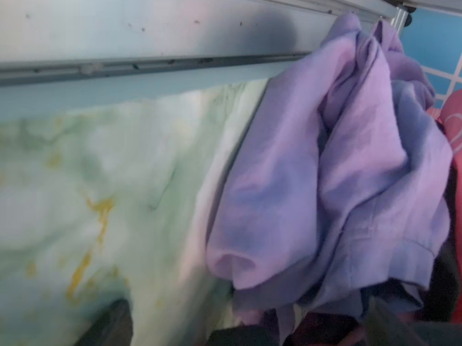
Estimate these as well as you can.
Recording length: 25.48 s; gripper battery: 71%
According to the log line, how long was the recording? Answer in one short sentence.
The recording was 25.48 s long.
In 3D, how far are the fingertips from the cloth at 325,178? Report lengths in cm. No need to be exact. Leave out the unit.
7
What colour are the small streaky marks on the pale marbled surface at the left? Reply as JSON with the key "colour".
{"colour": "yellow"}
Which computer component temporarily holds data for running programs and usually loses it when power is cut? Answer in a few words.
RAM (random-access memory)
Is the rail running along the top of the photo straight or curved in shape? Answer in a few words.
Long and straight
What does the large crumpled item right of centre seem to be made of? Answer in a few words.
Woven fabric
